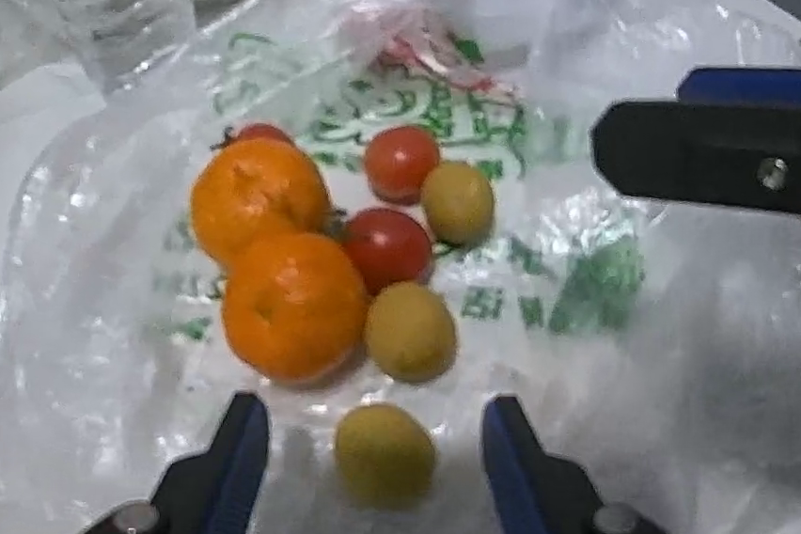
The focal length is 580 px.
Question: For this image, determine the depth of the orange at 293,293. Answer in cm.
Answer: 14.3

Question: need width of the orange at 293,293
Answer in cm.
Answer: 3.8

